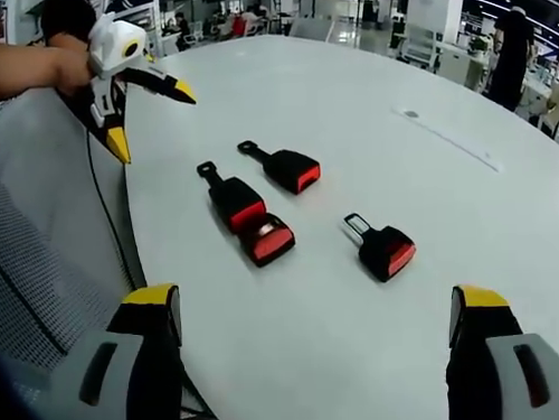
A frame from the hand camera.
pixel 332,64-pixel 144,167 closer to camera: Pixel 144,167
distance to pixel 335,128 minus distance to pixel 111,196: 14 cm
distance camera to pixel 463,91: 76 cm
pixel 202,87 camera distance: 67 cm
